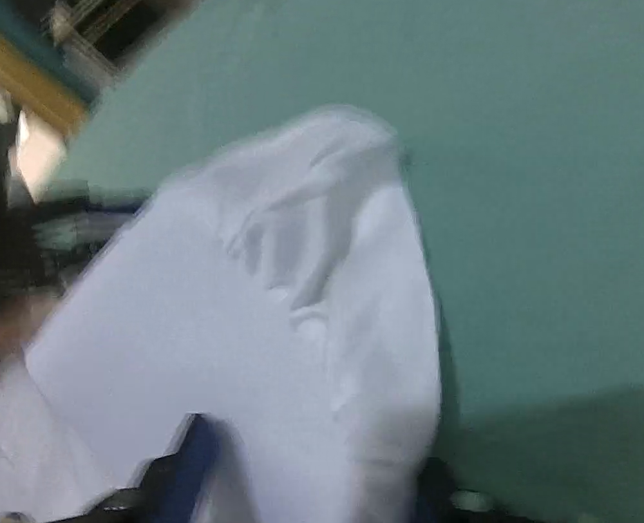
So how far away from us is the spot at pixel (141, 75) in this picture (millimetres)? 644 millimetres
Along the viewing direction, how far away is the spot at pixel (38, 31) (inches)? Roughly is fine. 40 inches
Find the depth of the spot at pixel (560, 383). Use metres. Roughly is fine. 0.10 metres
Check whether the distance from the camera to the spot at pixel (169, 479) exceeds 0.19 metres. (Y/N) N
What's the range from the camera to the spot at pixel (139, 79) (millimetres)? 634 millimetres
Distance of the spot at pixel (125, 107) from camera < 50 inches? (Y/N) Y
